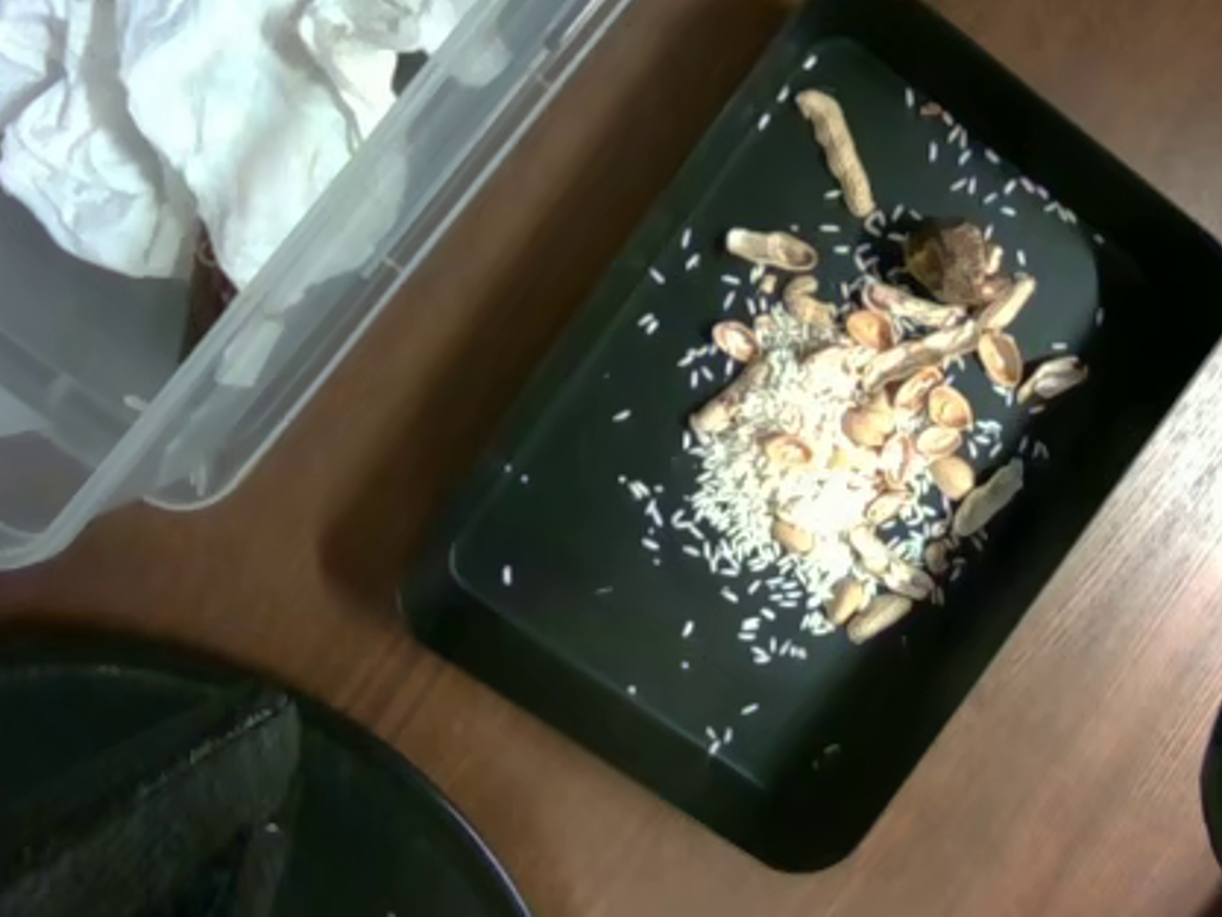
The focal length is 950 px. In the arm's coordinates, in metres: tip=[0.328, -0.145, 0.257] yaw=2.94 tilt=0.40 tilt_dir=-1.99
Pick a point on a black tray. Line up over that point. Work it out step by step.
Black tray: pixel (561, 634)
Spot straight below the gripper: (684, 454)
Offset right in the picture ≈ -0.046 m
Offset up in the picture ≈ -0.069 m
Picture right, in the arm's axes = (cos(yaw), sin(yaw)) = (cos(2.94), sin(2.94)) = (-0.980, 0.200)
Picture up, in the arm's axes = (-sin(yaw), cos(yaw)) = (-0.200, -0.980)
Move = offset right * picture right + offset up * picture up = -0.046 * (-0.980, 0.200) + (-0.069) * (-0.200, -0.980) = (0.059, 0.058) m
Target = tip + move = (0.328, -0.145) + (0.059, 0.058) = (0.387, -0.087) m
Distance to move = sqrt(0.059^2 + 0.058^2) = 0.083 m
Lined up to begin with (within 0.02 m)? 0.083 >= 0.02, so no
